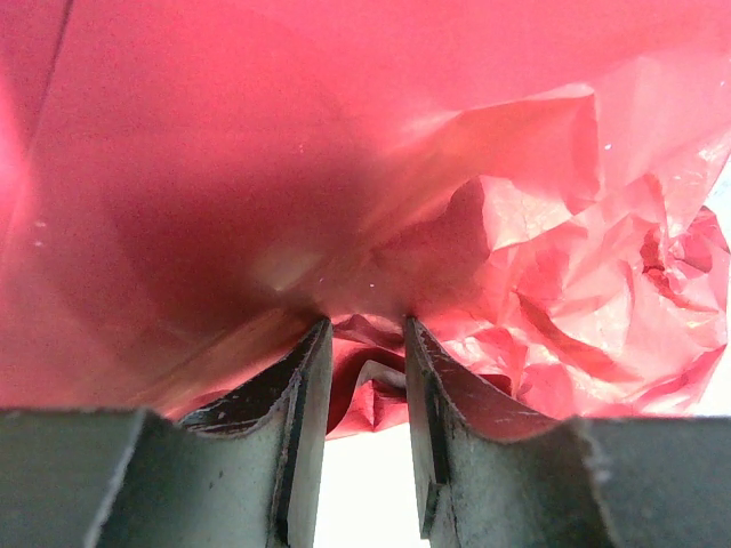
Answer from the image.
<question>For this image, is the spot at pixel [506, 233] less than 8 cm away from the camera?</question>
<answer>no</answer>
<question>What's the camera's distance to the spot at pixel [342, 259] in cm?</question>
<answer>approximately 13.5 cm</answer>
<question>Tell me the distance between the camera and the spot at pixel [544, 402]. Report lengths in cm.</question>
<answer>approximately 16.5 cm</answer>
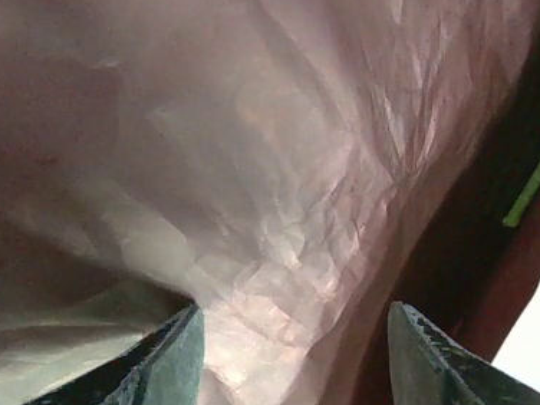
<question>For this image, is the spot at pixel [434, 305] less than 11 cm away from the camera?</question>
<answer>no</answer>
<question>What's the camera's distance to the spot at pixel [493, 151] in cm?</question>
<answer>approximately 20.8 cm</answer>
<question>Tell me the distance between the camera and the spot at pixel [341, 124]. Report lengths in cm.</question>
<answer>approximately 14.6 cm</answer>
